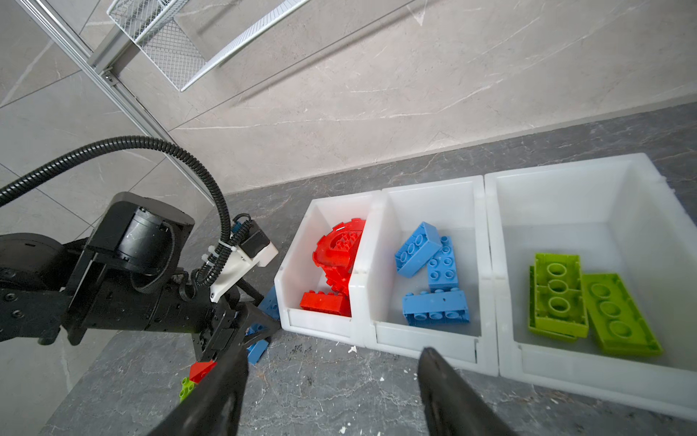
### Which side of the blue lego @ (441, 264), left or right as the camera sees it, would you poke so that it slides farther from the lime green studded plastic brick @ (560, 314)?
Right.

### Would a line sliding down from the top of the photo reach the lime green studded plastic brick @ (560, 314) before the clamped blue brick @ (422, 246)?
No.

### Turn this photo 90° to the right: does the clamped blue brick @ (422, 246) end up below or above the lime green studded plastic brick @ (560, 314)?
Above.

